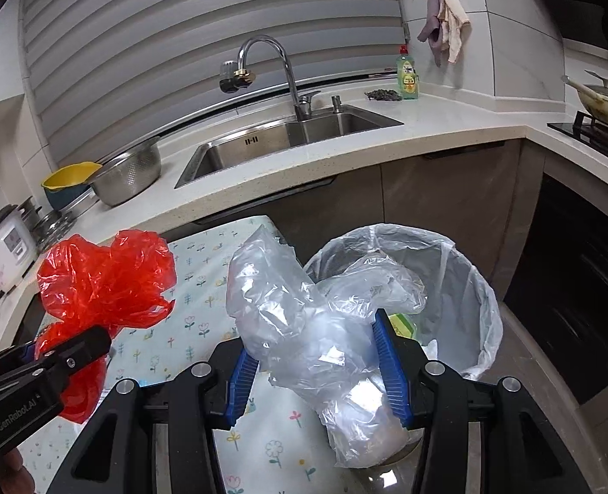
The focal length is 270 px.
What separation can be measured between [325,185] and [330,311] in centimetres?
43.7

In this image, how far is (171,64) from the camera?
75.2 cm

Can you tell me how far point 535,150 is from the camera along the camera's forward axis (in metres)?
0.522

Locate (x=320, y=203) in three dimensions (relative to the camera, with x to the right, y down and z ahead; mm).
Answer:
(34, -91, 552)

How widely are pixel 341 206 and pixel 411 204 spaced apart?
0.183 meters

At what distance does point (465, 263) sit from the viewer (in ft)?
0.970

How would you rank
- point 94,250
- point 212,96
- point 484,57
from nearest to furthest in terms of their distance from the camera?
point 94,250, point 484,57, point 212,96

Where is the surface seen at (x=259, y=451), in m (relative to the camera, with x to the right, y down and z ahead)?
(-0.041, 0.176, 0.181)

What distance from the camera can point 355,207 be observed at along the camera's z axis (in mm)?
578

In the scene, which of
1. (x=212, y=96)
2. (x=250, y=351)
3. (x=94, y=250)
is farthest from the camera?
(x=212, y=96)

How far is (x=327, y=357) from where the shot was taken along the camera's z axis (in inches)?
4.08

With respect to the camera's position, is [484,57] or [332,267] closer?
[332,267]

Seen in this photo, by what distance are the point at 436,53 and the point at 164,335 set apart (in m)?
1.101

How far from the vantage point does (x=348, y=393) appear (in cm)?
10.8

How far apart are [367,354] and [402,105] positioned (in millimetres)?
888

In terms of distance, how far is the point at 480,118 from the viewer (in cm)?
57.0

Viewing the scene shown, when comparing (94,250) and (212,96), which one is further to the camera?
(212,96)

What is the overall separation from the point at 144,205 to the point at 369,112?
2.254ft

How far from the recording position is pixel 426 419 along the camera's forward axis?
6.0 cm

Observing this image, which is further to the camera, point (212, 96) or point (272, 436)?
point (212, 96)

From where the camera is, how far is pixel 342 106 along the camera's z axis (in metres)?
0.877

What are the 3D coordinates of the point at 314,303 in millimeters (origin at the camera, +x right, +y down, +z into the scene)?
(4, 24, 113)

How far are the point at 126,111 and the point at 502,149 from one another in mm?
1315
